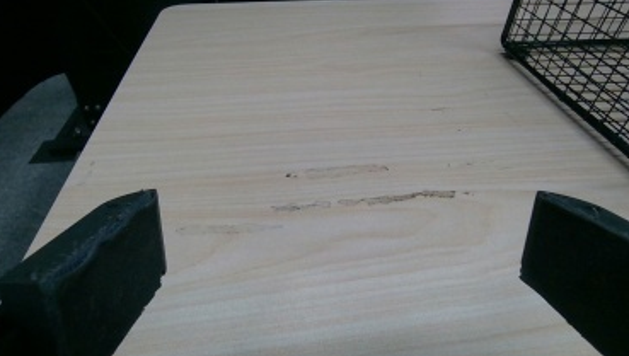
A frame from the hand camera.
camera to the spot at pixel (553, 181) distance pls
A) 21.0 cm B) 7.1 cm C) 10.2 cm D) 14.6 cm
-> A
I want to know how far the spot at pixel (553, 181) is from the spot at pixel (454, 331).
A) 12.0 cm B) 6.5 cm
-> A
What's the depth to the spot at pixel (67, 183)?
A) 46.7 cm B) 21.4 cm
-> B
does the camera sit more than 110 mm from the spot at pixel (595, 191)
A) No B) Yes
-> B
